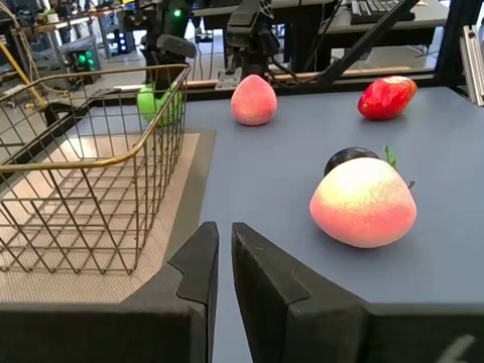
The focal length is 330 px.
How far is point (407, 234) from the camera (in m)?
0.31
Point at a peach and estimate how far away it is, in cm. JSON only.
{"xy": [363, 205], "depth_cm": 26.2}
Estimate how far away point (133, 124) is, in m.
0.64
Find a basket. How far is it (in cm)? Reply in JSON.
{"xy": [35, 180], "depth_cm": 47.2}
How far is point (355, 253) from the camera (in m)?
0.29
